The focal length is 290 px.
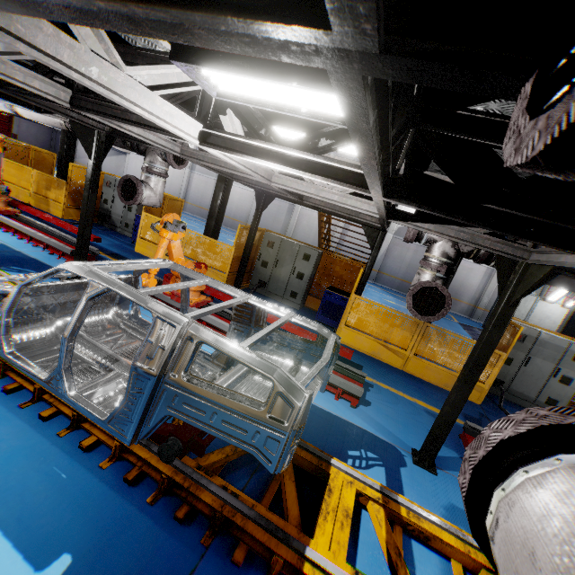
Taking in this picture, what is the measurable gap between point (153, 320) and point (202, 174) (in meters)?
28.5

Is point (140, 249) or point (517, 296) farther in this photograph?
point (140, 249)

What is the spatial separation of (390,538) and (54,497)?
3317 millimetres

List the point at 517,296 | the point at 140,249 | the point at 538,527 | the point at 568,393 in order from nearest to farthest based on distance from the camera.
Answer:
the point at 538,527
the point at 517,296
the point at 568,393
the point at 140,249

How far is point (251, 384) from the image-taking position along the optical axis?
11.6 feet

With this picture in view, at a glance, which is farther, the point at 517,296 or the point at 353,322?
the point at 353,322

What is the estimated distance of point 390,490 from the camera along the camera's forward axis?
3586 mm

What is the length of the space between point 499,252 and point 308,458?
12.4ft

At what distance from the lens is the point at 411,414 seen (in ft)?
19.4

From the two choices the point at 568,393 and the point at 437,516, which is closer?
the point at 437,516

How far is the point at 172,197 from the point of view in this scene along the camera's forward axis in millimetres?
11406

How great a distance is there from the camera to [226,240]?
20.4 meters

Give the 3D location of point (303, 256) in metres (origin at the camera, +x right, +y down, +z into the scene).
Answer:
(0.54, -1.07, 9.88)

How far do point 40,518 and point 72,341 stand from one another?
148cm

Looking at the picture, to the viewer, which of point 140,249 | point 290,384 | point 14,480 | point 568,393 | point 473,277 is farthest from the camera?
point 473,277

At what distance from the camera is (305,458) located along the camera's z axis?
12.0 feet

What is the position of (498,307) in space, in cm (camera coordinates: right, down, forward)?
(293, 28, 399)

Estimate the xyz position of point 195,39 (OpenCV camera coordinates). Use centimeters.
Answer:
(-27, -73, 85)

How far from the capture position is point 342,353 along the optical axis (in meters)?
6.35

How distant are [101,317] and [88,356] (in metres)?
1.03

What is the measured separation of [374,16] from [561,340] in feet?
34.1

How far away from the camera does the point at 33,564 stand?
215 centimetres

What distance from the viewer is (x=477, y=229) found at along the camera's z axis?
4043 millimetres
